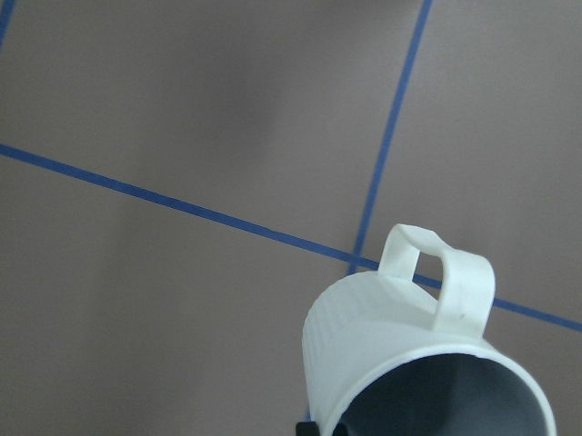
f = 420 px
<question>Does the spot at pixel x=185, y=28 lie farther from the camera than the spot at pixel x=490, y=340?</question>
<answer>No</answer>
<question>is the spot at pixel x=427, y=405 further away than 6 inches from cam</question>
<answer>Yes</answer>
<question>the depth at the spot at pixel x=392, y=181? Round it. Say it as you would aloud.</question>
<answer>Nineteen inches</answer>
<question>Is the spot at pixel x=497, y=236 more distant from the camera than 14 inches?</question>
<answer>Yes</answer>
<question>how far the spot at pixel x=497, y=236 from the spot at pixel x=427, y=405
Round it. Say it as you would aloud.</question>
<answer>Fourteen inches</answer>
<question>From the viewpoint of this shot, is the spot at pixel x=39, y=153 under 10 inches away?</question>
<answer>No</answer>
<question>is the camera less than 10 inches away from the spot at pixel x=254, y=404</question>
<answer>No</answer>
